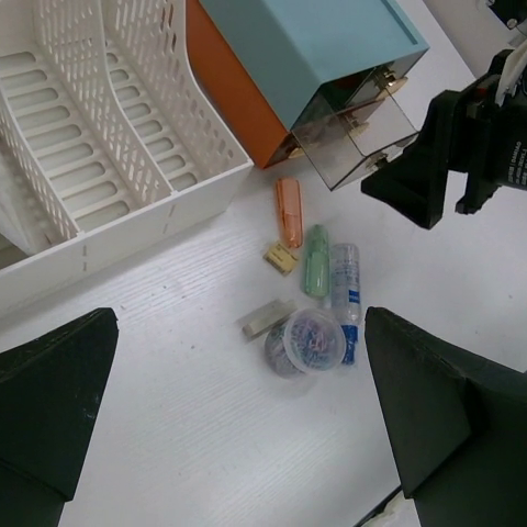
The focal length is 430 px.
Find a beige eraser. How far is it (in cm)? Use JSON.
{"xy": [265, 318], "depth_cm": 41.9}
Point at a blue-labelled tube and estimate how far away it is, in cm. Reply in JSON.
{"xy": [345, 286], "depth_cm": 45.2}
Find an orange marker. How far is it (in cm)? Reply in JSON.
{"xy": [287, 212], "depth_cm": 47.4}
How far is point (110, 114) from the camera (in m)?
0.381
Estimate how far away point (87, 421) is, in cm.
12.3
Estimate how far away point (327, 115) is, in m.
0.384
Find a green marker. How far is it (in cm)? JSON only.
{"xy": [316, 258], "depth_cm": 46.7}
